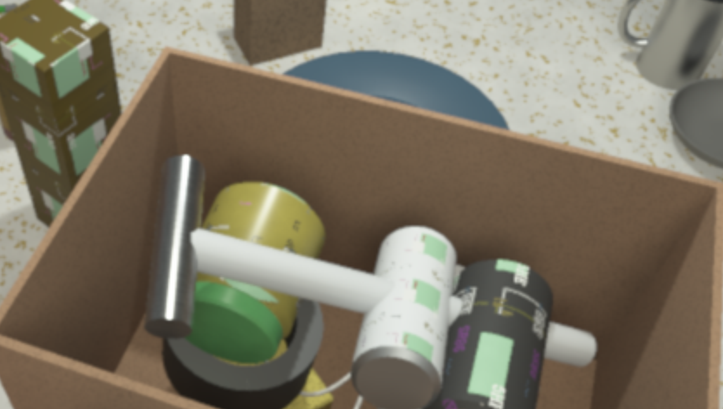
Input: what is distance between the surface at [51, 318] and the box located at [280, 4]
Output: 18.8 inches
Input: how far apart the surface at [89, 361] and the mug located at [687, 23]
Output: 26.4 inches
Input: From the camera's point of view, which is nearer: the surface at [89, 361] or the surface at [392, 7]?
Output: the surface at [89, 361]
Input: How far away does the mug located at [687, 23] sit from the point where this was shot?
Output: 35.7 inches
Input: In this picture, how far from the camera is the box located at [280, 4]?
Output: 34.6 inches
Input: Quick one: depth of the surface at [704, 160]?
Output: 34.4 inches
